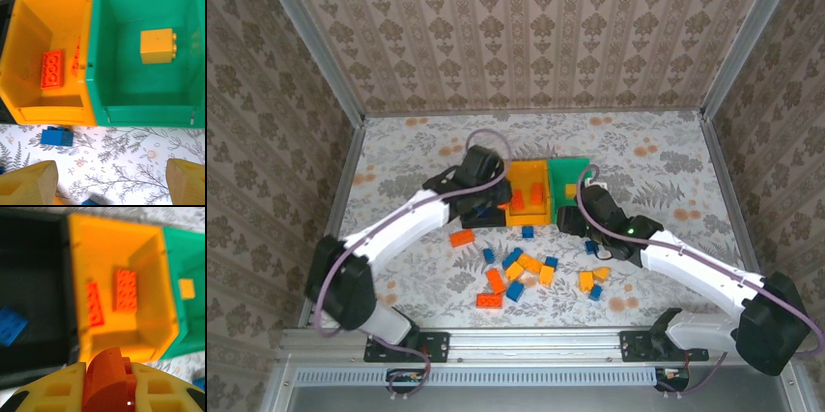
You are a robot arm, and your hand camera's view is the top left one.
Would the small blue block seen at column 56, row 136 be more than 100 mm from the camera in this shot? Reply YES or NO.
YES
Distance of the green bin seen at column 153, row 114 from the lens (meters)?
0.186 m
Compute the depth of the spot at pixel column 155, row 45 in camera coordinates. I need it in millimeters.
213 mm
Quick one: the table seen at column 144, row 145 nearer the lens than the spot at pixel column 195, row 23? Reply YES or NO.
NO
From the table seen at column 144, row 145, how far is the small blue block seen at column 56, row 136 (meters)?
0.112 m
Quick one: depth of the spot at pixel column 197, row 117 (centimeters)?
17.2 cm
